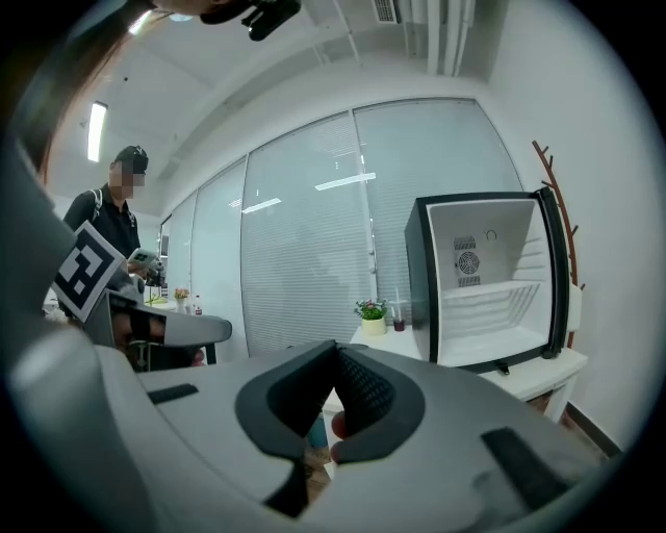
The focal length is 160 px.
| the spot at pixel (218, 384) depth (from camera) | 4.0 centimeters |
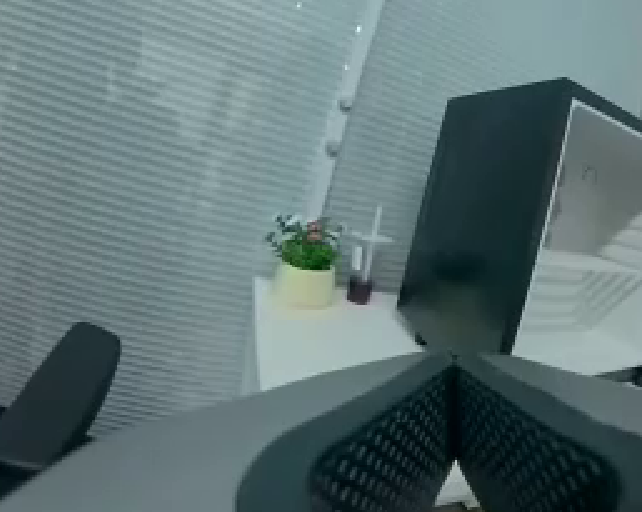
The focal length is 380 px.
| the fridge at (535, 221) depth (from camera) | 42.2 centimeters |
